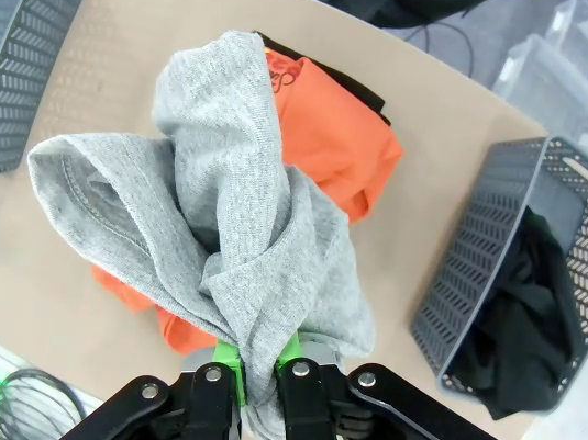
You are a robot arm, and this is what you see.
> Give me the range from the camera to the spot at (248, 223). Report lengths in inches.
That's 4.7 in.
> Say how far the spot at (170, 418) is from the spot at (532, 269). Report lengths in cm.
38.2 cm or so.
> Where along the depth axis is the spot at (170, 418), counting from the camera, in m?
Roughly 0.093 m from the viewpoint.
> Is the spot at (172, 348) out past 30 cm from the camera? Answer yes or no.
Yes.
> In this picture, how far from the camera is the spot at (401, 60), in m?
Looks like 0.438 m.
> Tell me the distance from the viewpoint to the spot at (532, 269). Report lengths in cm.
That's 35.7 cm.
